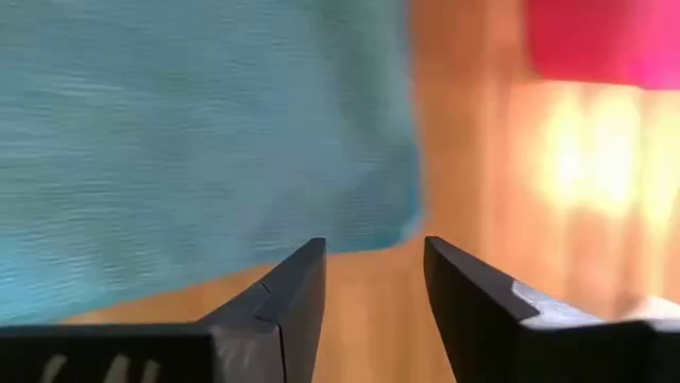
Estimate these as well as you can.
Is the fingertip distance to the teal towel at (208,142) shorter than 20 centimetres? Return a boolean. True
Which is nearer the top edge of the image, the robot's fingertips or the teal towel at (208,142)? The teal towel at (208,142)
